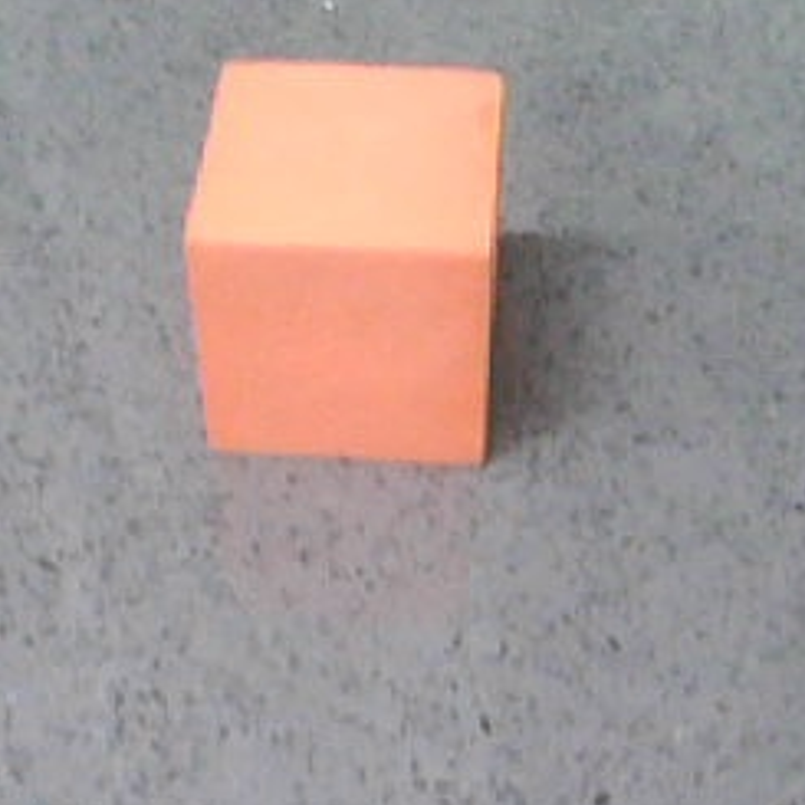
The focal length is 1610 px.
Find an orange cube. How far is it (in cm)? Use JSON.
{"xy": [346, 215], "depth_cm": 32.1}
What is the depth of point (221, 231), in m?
0.319
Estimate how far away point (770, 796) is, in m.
0.307
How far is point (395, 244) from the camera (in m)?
0.315
